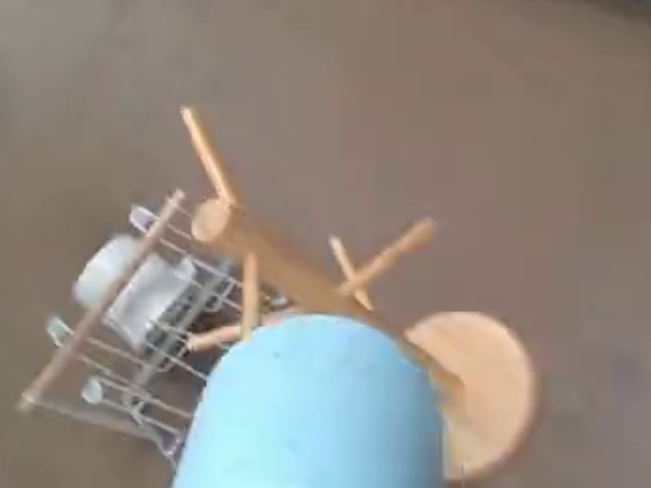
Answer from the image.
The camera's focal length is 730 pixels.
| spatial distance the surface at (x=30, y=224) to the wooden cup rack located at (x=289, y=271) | 0.81 meters. |
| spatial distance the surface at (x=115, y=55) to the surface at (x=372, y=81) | 0.52 meters. |
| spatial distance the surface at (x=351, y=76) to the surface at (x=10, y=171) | 0.64 meters. |
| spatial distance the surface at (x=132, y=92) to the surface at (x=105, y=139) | 0.08 meters. |
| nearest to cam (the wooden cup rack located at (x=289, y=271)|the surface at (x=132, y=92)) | The wooden cup rack located at (x=289, y=271). |
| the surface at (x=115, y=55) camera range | 1.18 meters. |
